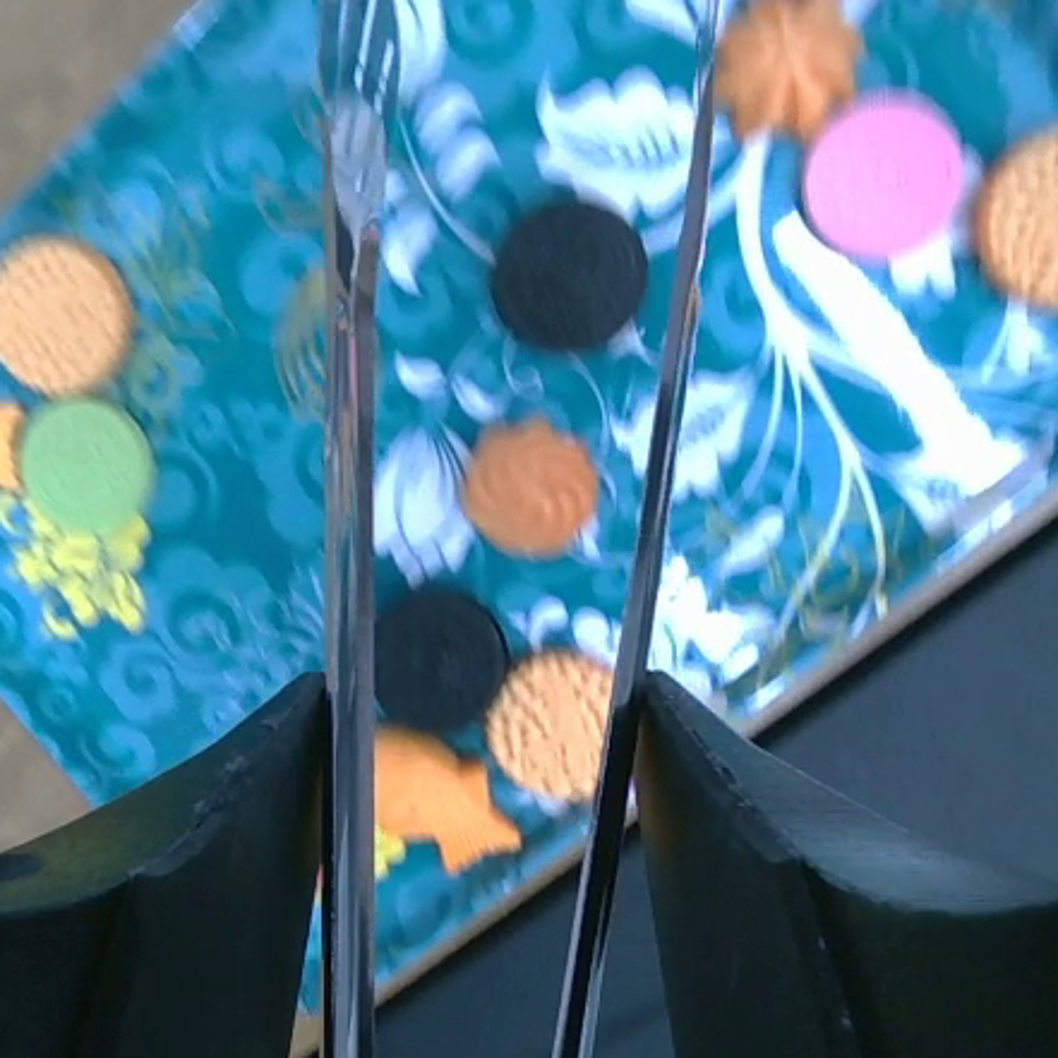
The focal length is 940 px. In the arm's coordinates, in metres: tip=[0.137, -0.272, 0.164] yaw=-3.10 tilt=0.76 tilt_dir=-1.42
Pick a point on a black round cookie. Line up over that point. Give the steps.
Black round cookie: pixel (572, 265)
Where the gripper would land: (537, 576)
Error right in the image ≈ 0.011 m
Error up in the image ≈ 0.094 m
Image right, in the arm's axes = (cos(yaw), sin(yaw)) = (cos(-3.10), sin(-3.10)) = (-0.999, -0.042)
Image up, in the arm's axes = (-sin(yaw), cos(yaw)) = (0.042, -0.999)
Move = error right × image right + error up × image up = 0.011 × (-0.999, -0.042) + 0.094 × (0.042, -0.999) = (-0.007, -0.094) m
Goal = tip + move = (0.137, -0.272) + (-0.007, -0.094) = (0.130, -0.366) m
Distance to move = √((-0.007)² + (-0.094)²) = 0.094 m
Already lined up (within 0.02 m)? 0.094 ≥ 0.02, so no
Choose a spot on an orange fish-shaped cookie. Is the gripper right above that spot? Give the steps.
Orange fish-shaped cookie: pixel (433, 792)
Where the gripper would land: (537, 576)
Error right in the image ≈ -0.033 m
Error up in the image ≈ -0.069 m
Image right, in the arm's axes = (cos(yaw), sin(yaw)) = (cos(-3.10), sin(-3.10)) = (-0.999, -0.042)
Image up, in the arm's axes = (-sin(yaw), cos(yaw)) = (0.042, -0.999)
Move = error right × image right + error up × image up = -0.033 × (-0.999, -0.042) + (-0.069) × (0.042, -0.999) = (0.030, 0.070) m
Goal = tip + move = (0.137, -0.272) + (0.030, 0.070) = (0.167, -0.202) m
Distance to move = √(0.030² + 0.070²) = 0.076 m
Lined up (within 0.02 m)? 0.076 ≥ 0.02, so no
